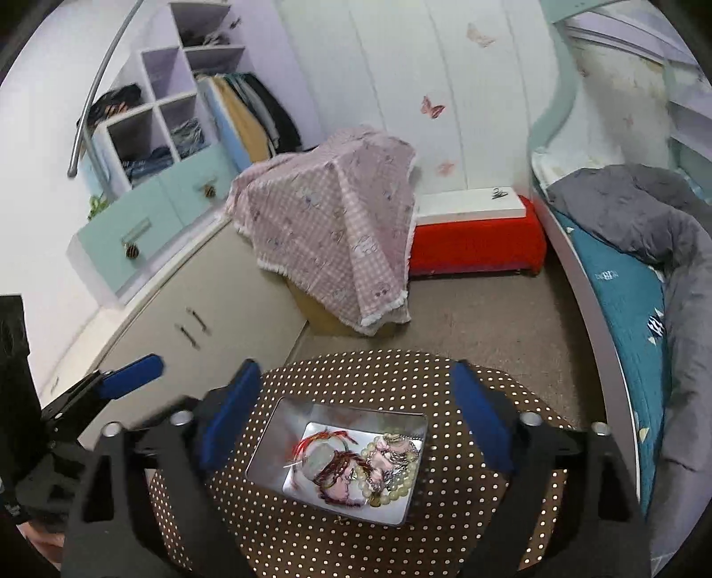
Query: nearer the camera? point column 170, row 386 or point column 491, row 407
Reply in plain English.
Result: Measured from the camera, the closer of point column 170, row 386 and point column 491, row 407 is point column 491, row 407.
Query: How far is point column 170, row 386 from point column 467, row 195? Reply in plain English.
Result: Between point column 170, row 386 and point column 467, row 195, the distance is 157.4 cm.
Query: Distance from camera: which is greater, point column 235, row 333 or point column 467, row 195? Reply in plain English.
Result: Ranking point column 235, row 333 and point column 467, row 195 by depth, the farther comes out as point column 467, row 195.
